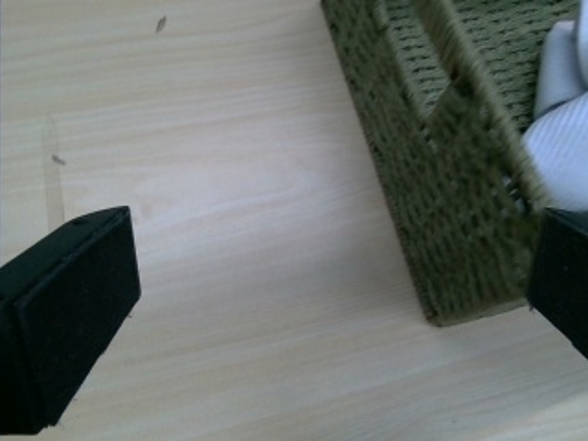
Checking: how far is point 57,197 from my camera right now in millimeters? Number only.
246
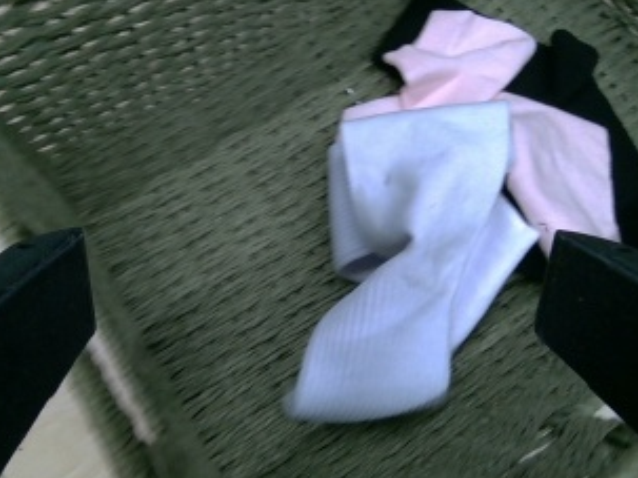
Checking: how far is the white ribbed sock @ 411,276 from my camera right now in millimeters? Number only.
197
